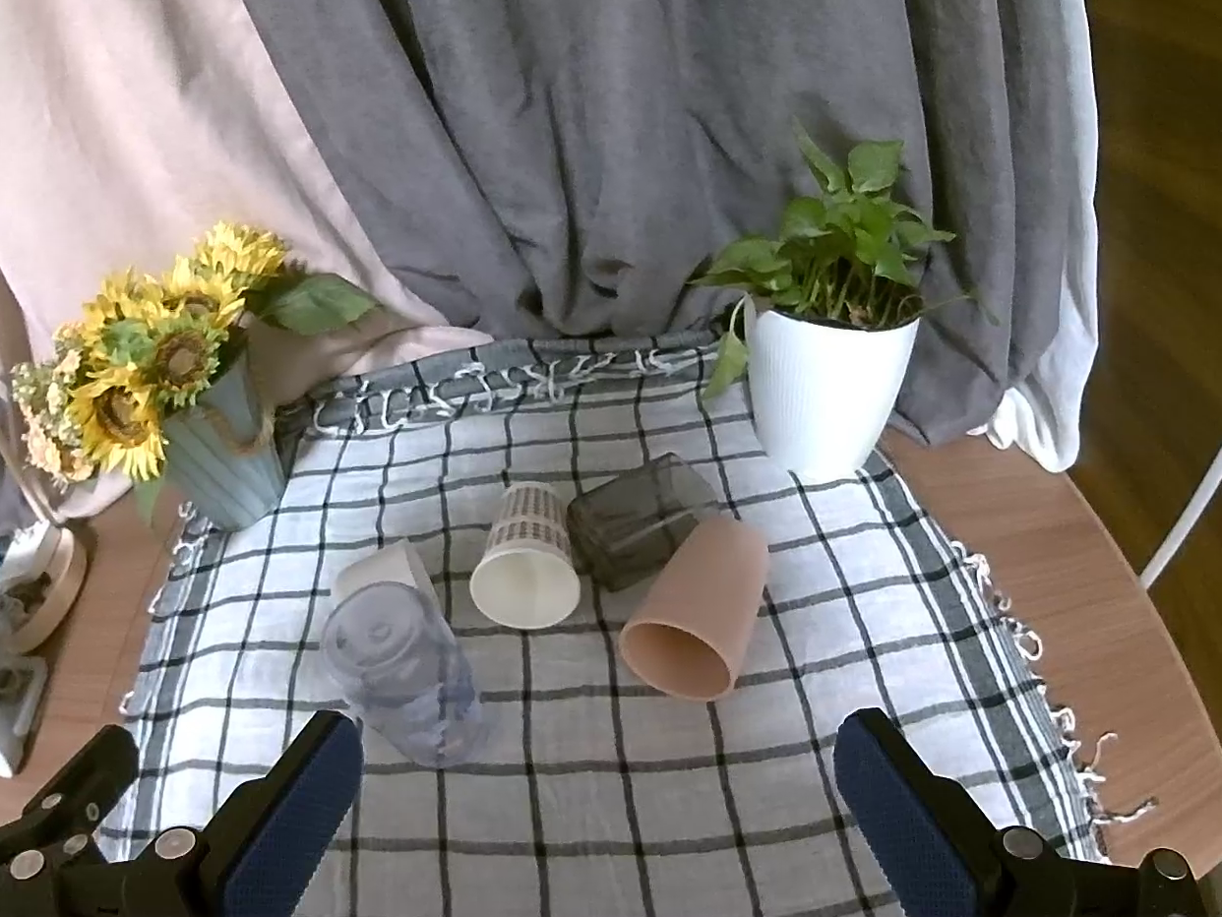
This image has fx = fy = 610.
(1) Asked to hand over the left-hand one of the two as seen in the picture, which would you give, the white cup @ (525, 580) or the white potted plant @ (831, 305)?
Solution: the white cup
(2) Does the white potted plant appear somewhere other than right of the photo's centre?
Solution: no
